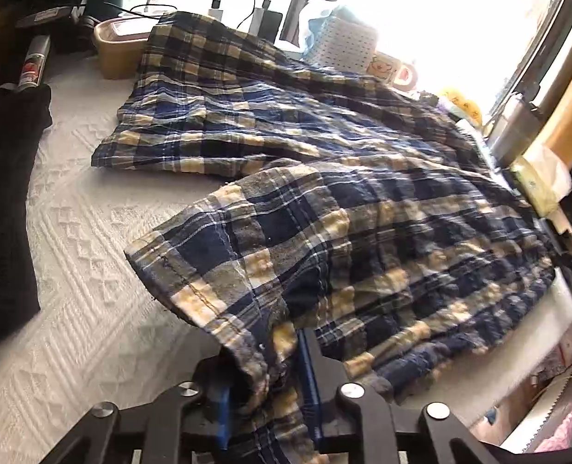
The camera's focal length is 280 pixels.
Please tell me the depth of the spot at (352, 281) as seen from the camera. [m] 0.156 meters
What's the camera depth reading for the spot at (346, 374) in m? 0.082 meters
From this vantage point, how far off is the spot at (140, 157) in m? 0.177 meters
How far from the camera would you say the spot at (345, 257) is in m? 0.153 meters
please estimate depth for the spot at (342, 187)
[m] 0.165 meters
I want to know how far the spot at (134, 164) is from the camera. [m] 0.175 meters
